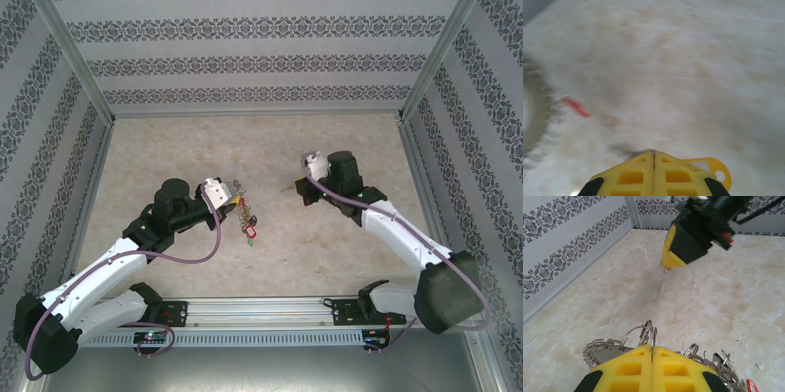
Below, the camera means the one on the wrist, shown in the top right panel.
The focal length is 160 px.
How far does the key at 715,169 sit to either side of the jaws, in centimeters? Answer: right 8.9
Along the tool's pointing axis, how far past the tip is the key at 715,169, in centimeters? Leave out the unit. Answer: 9.6
